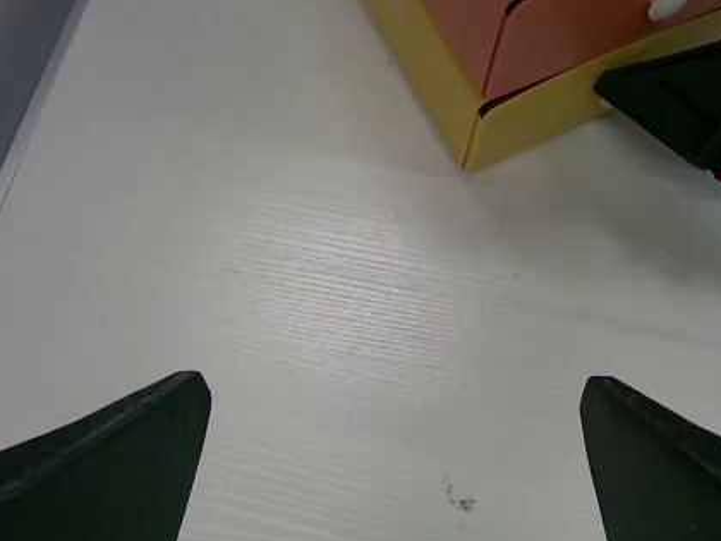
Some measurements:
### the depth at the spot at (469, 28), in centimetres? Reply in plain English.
The range from the camera to the spot at (469, 28) is 30.7 centimetres.

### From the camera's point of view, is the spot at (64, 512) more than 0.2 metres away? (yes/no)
no

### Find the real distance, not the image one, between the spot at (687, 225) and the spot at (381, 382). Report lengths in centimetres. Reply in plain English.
The distance from the spot at (687, 225) to the spot at (381, 382) is 20.5 centimetres.

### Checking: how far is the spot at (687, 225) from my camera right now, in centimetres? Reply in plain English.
The range from the camera to the spot at (687, 225) is 38.7 centimetres.

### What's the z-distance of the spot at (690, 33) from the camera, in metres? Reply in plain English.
In this image, the depth of the spot at (690, 33) is roughly 0.359 metres.

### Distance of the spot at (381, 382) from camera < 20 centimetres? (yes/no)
no

